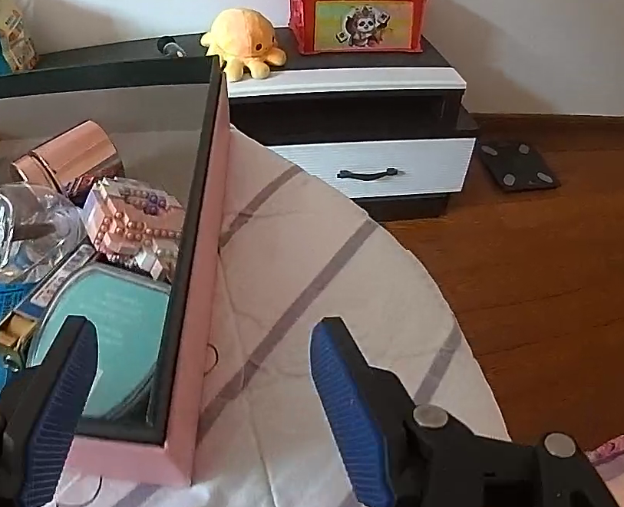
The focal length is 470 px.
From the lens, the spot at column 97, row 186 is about 205 millimetres away.
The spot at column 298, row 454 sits 171 millimetres from the camera.
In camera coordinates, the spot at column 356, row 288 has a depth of 228 millimetres.
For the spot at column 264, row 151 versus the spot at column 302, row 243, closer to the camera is the spot at column 302, row 243.
